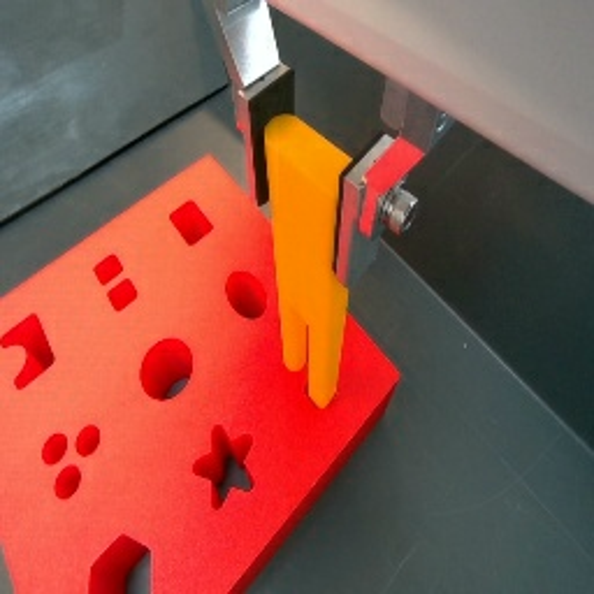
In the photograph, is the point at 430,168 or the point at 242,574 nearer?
the point at 242,574

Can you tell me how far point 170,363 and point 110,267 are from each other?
3.23 inches

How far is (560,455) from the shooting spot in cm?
27.1

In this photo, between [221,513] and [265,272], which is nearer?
[221,513]

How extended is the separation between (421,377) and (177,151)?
31.8 centimetres

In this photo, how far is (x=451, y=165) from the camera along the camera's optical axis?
0.28 metres

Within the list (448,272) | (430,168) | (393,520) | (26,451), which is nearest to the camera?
(26,451)

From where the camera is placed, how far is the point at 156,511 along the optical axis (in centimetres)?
20.9

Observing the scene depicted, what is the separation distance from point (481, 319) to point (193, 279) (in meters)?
0.24

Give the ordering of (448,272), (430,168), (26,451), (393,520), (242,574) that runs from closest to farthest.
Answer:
(242,574) < (26,451) < (393,520) < (430,168) < (448,272)

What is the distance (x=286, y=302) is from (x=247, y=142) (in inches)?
2.67

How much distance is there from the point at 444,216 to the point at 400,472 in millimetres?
160

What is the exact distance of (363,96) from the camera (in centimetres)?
34.2

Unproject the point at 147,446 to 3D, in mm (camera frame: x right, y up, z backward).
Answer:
(-89, -70, -225)

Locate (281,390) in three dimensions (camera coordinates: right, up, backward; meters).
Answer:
(-0.006, -0.047, -0.241)

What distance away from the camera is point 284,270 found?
16.9 cm

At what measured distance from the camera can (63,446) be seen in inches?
9.18

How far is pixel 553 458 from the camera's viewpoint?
270 mm

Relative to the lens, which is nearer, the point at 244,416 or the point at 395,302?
the point at 244,416

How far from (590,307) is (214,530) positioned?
0.27 metres

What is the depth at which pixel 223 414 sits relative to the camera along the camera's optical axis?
0.23m

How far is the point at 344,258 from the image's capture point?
12.7 centimetres

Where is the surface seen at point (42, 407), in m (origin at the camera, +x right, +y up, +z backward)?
(-0.162, -0.054, -0.235)
